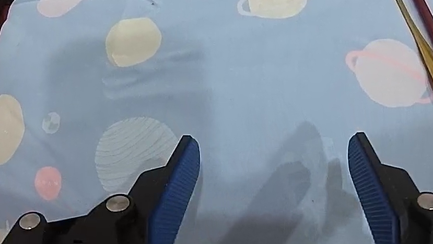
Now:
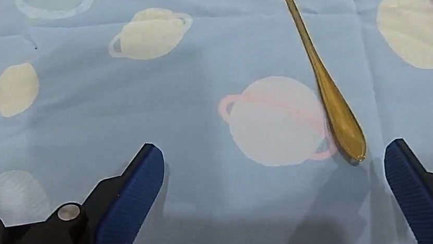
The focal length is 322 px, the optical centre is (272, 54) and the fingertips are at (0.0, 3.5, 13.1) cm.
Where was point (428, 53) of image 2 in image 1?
out of view
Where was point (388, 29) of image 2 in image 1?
out of view
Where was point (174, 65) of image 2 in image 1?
[300, 25]
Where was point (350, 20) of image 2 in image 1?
out of view
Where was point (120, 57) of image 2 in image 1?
[250, 16]
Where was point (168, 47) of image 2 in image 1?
[295, 10]
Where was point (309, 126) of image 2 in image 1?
[415, 79]
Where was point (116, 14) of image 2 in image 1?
out of view
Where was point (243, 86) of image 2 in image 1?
[363, 45]
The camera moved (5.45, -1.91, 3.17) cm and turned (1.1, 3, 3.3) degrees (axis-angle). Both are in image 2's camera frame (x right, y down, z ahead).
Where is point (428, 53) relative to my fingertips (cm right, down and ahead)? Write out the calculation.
Match in image 1: out of view, so can't triangulate
Depth ≈ 15.7 cm
Right of the camera ≈ 8.3 cm
Down from the camera ≈ -0.1 cm
From the fingertips = (right, down, depth) - fingertips = (8.3, -0.1, 15.7) - (0.0, 3.5, 13.1) = (8.3, -3.6, 2.6) cm
Between the fingers? no
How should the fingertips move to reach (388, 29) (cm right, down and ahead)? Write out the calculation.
Match in image 1: out of view, so can't triangulate
Depth ≈ 16.5 cm
Right of the camera ≈ 6.3 cm
Down from the camera ≈ -1.4 cm
From the fingertips = (right, down, depth) - fingertips = (6.3, -1.4, 16.5) - (0.0, 3.5, 13.1) = (6.3, -4.9, 3.4) cm
Between the fingers? no
